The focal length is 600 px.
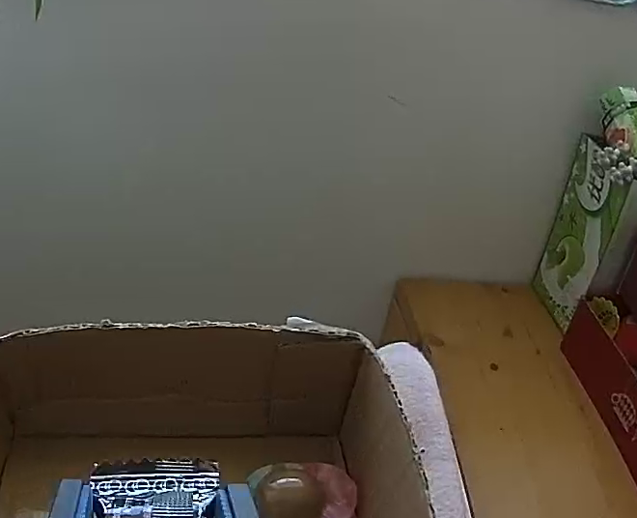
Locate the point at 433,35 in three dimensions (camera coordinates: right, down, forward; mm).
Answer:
(141, -250, 633)

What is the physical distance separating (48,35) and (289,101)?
26.9 centimetres

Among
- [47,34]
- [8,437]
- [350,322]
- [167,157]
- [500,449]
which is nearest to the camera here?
[8,437]

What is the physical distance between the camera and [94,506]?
0.105 m

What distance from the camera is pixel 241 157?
0.678m

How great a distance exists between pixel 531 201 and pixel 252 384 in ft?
2.088

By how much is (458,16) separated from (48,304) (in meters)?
0.639

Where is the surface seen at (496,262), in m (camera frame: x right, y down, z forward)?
(0.258, -0.002, 0.831)

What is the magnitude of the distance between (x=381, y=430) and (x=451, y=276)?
2.080 feet

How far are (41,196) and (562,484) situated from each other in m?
0.678

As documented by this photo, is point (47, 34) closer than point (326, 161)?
Yes

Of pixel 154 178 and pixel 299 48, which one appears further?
pixel 154 178

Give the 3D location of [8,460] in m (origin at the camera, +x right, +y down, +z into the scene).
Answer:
(-0.135, 0.088, 0.226)

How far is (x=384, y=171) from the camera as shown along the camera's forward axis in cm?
72.2

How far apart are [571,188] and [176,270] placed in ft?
1.781

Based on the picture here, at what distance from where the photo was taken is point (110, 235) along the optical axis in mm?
703

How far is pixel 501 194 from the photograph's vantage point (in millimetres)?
768

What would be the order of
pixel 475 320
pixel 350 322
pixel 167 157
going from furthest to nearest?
pixel 350 322
pixel 475 320
pixel 167 157

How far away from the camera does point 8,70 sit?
56.2 cm

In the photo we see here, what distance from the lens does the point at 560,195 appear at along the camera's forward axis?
78.1 cm

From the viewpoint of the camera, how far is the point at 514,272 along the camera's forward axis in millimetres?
847

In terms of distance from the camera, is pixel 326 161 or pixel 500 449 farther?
pixel 326 161

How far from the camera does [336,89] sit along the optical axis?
65.2 cm
